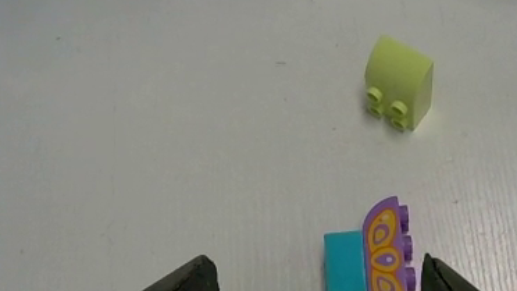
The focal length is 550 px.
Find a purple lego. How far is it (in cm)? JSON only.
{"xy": [391, 279], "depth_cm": 26.0}
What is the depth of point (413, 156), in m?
0.311
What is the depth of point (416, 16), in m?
0.340
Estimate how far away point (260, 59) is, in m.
0.344
